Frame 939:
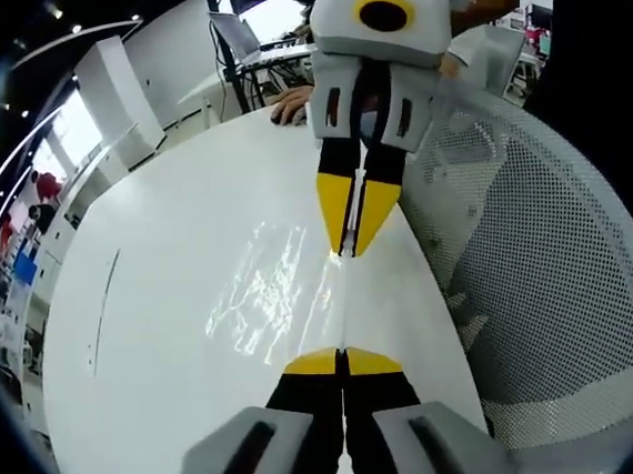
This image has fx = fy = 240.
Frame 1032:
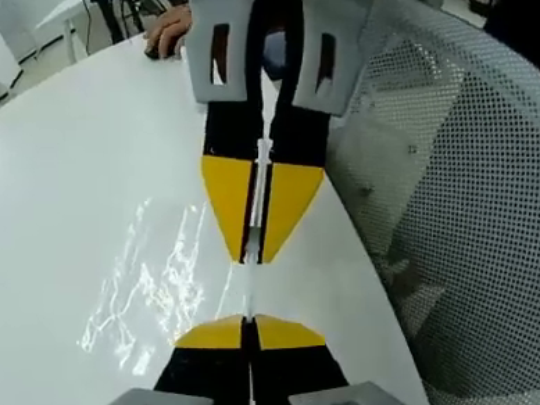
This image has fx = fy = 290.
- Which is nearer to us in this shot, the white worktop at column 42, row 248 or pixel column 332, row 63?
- Pixel column 332, row 63
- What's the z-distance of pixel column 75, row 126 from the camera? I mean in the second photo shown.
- 40.0 cm
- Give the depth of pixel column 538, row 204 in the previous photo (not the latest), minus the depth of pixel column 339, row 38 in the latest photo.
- 2.9 cm
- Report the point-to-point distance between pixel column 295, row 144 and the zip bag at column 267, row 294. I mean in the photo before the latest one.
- 31.8 cm
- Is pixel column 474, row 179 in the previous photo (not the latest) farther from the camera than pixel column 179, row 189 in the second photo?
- No
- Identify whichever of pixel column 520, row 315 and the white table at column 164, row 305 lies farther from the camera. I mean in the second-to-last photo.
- The white table at column 164, row 305
